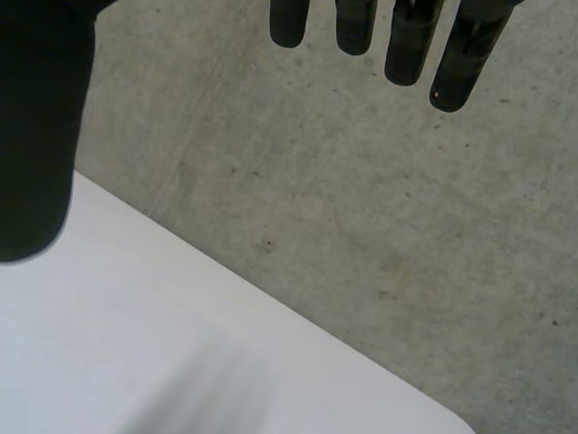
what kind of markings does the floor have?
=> mottled with small dark specks
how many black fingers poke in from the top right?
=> four
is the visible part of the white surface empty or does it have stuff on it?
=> empty, just a soft shadow
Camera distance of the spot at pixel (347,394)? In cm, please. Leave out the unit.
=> 58.4
